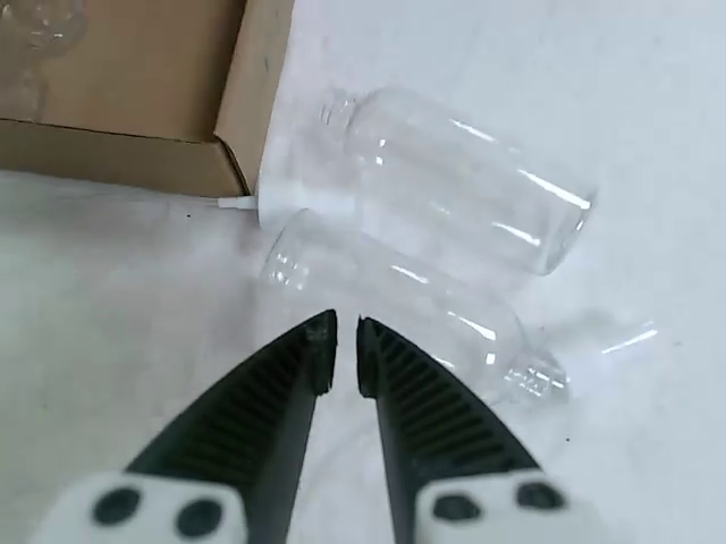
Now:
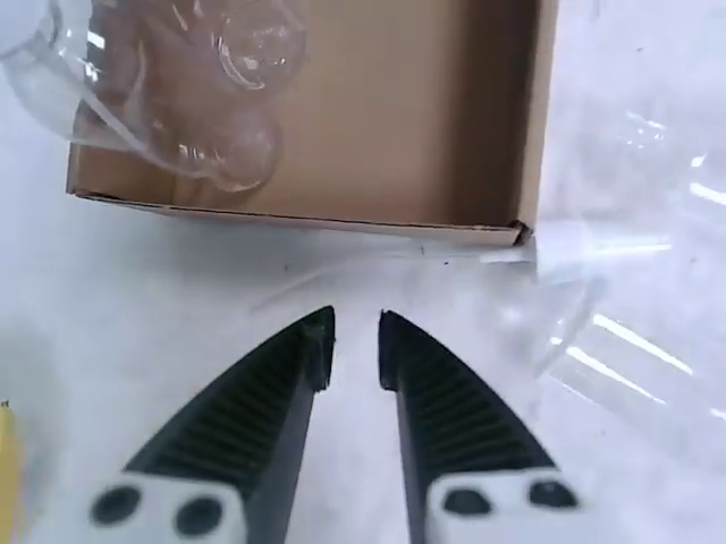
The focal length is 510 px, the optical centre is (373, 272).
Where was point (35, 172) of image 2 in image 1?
out of view
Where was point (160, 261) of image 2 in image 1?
out of view
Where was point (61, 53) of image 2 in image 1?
out of view
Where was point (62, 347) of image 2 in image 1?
out of view
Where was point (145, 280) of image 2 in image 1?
out of view
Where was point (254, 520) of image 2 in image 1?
on the gripper
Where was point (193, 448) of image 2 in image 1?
on the gripper
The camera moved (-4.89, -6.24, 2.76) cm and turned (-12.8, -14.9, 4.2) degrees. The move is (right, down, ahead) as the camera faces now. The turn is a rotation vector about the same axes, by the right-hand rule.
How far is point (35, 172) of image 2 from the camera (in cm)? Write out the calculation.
Match in image 1: out of view, so can't triangulate
Depth by eye ≈ 24.4 cm
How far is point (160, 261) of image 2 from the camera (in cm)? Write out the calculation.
Match in image 1: out of view, so can't triangulate
Depth by eye ≈ 22.6 cm
